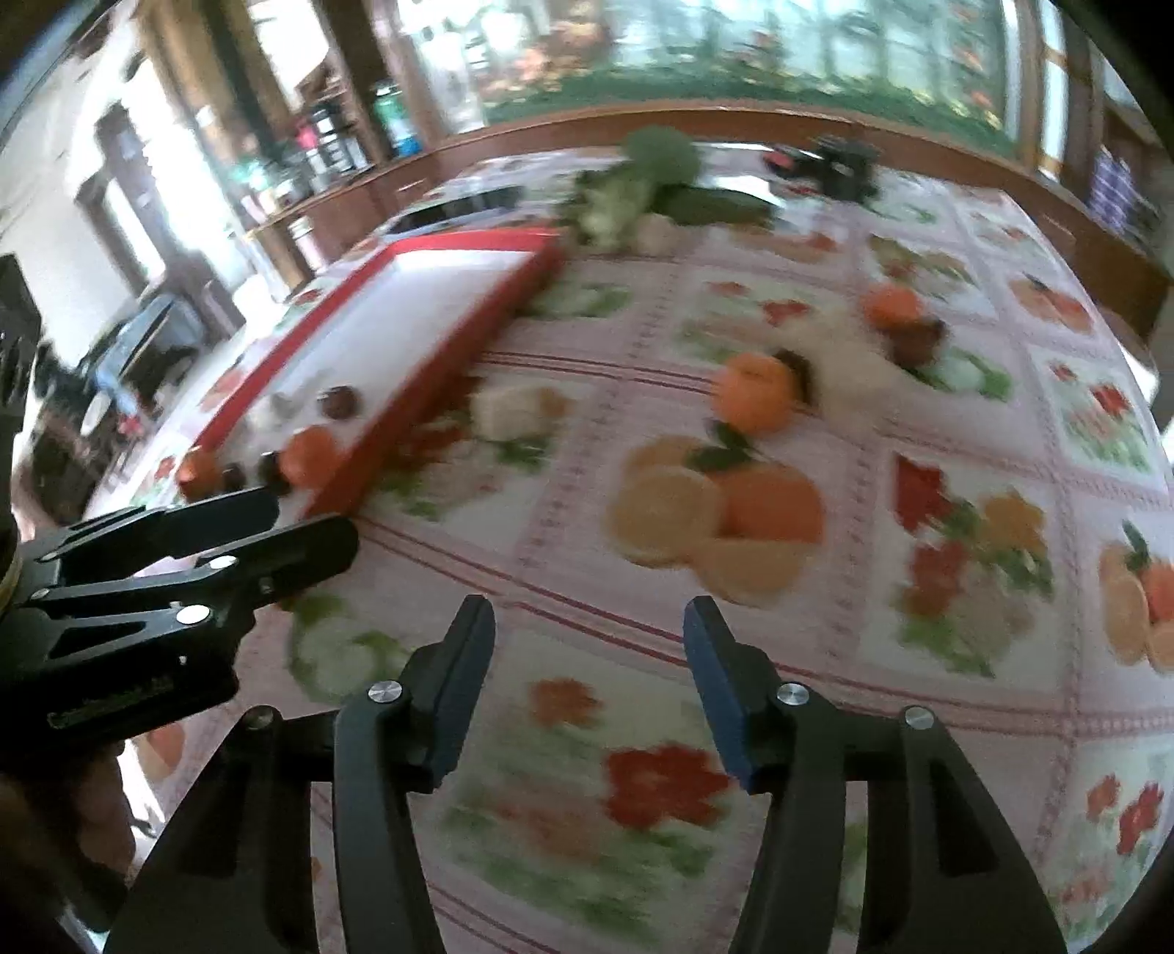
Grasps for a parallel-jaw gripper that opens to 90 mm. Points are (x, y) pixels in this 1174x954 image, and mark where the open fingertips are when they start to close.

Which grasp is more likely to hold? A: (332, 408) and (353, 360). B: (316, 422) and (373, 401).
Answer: B

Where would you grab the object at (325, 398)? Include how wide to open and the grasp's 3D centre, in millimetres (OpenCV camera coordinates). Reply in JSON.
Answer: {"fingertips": [[327, 448], [358, 379]], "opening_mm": 60, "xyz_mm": [-154, -50, 257]}

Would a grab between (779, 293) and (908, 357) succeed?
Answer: No

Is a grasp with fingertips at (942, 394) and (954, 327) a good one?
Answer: No

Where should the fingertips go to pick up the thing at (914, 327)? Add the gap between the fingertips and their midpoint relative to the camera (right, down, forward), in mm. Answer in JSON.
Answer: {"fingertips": [[853, 307], [949, 354]], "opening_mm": 65, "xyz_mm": [182, -91, 199]}

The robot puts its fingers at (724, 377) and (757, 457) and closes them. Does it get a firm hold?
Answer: Yes

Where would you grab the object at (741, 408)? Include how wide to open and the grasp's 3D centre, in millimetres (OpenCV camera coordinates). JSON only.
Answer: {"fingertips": [[693, 387], [802, 456]], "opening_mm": 60, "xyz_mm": [70, -31, 185]}

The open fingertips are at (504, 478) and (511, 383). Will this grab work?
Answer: Yes

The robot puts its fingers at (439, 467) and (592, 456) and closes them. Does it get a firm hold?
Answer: No

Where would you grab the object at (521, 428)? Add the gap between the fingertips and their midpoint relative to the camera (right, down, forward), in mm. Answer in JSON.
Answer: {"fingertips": [[450, 434], [591, 411]], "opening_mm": 72, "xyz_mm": [-32, -32, 214]}

